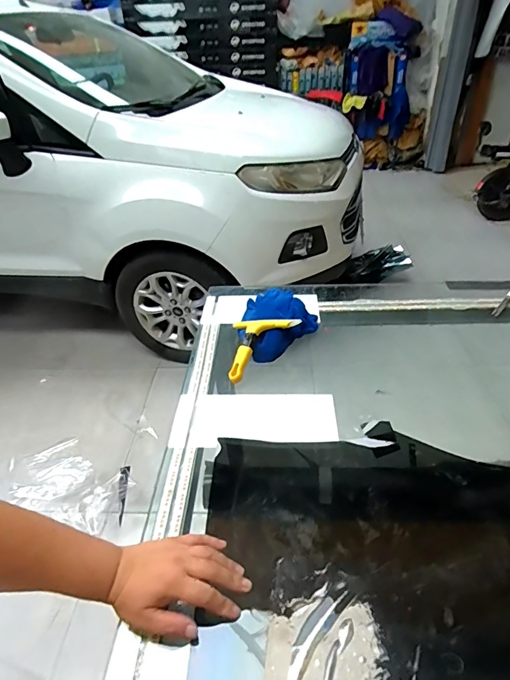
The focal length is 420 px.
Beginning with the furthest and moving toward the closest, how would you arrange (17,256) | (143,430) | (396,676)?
1. (17,256)
2. (143,430)
3. (396,676)

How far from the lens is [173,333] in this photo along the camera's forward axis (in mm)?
2049

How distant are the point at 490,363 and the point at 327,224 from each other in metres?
1.076

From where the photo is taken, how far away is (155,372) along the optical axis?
203.0 cm

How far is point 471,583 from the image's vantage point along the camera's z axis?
81.6cm

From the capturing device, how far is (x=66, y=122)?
191.4cm

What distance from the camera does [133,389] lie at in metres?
2.020

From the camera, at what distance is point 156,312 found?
6.429 feet

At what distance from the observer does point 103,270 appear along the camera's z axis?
6.278 ft

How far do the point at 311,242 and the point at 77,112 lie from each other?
1188 millimetres

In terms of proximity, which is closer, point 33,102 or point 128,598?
point 128,598

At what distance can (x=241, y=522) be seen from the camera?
35.03 inches

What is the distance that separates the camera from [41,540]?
1.270 ft

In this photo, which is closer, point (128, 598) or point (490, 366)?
point (128, 598)

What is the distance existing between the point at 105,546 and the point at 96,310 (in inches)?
73.98

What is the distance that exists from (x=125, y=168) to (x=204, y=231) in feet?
1.319

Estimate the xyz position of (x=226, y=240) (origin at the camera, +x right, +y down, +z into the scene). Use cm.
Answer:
(-11.7, -40.4, 169.2)

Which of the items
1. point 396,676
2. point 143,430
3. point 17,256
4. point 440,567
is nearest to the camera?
point 396,676

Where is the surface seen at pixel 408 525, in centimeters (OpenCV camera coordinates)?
(31.8, 38.4, 86.4)

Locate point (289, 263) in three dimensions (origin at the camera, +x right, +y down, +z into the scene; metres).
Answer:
(0.147, -0.330, 1.790)

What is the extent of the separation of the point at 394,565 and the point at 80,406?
5.310 ft

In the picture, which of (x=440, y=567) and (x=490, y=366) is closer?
(x=440, y=567)

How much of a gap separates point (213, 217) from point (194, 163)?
0.233 m
